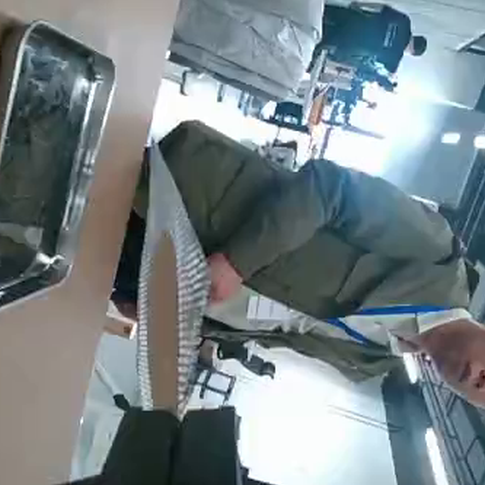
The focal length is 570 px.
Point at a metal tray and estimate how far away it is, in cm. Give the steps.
Location: (54, 92)
Endpoints: (9, 303), (65, 35)
Span in the image = √((65 − 9)² + (303 − 35)²) = 274 px
Actual span ≈ 26.4 cm
Distance = focal length × actual span ÷ span in the image = 570 × 26.4 ÷ 274 = 54.9 cm
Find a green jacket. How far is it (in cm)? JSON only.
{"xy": [325, 238], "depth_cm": 104.8}
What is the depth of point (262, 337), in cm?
121.2
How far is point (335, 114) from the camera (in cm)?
635.1
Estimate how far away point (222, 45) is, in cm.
165.5
